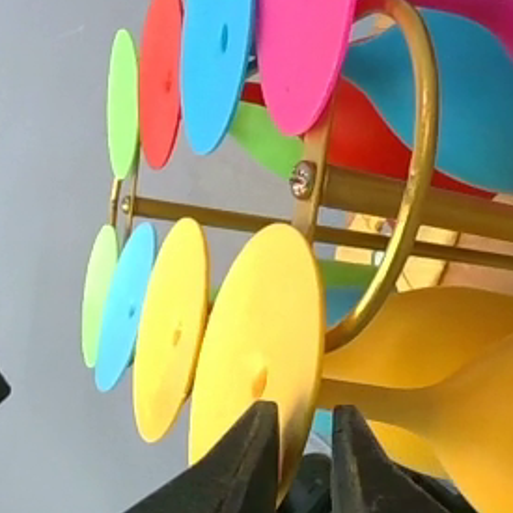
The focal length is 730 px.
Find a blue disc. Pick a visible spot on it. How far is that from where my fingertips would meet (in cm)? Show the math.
Where the fingertips would meet: at (304, 421), depth ≈ 14.9 cm
Blue disc: at (131, 275), depth ≈ 31.7 cm
Ahead = object depth - fingertip depth = 31.7 - 14.9 = 16.8 cm
Right of the fingertips ≈ -8.3 cm
Down from the fingertips ≈ -4.2 cm
Total distance = √(ahead² + right² + down²) = √(16.8² + (-8.3)² + (-4.2)²) = 19.2 cm
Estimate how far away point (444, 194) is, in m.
0.19
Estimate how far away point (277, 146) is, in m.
0.40
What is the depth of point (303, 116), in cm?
17.2
